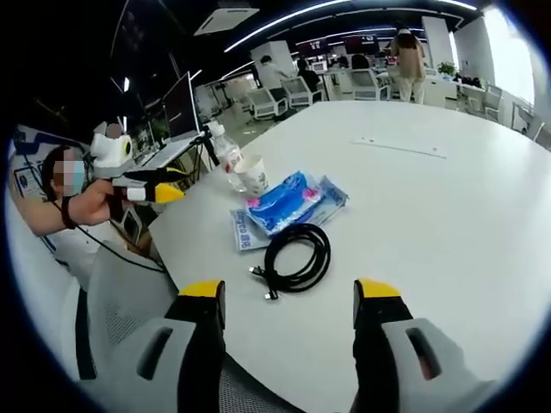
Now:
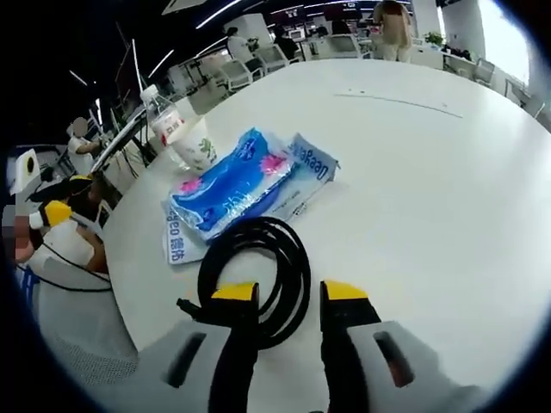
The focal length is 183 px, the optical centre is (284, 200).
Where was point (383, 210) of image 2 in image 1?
[371, 223]
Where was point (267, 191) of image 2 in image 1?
[306, 210]
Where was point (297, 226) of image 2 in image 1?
[325, 230]
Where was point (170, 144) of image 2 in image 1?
[237, 172]
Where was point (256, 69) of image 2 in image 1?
[282, 99]
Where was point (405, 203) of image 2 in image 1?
[385, 219]
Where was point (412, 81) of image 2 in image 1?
[414, 126]
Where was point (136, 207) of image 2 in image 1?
[191, 214]
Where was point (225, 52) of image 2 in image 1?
[250, 76]
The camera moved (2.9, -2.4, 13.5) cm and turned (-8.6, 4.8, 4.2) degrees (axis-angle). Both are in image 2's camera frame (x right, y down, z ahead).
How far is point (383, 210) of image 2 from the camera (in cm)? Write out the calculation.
Match in image 1: (371, 223)
Lens distortion: too large to triangulate
Depth by eye ≈ 14.9 cm
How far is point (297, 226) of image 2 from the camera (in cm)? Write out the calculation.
Match in image 1: (325, 230)
Lens distortion: small
Corrected for the turn = (325, 230) rotated by (8.6, -4.8, -4.2) degrees = (310, 200)
Shift in y = 200 - 226 = -26 px
Pixels from centre = 200 - 200 = 0 px
Depth = (focal length * move down - pixels from centre * move ahead) / shift = (183 * (-2.4) - 0 * 13.5) / (-26) = (-439.2 - 0) / (-26) = -439.2 / (-26) = 16.9 cm
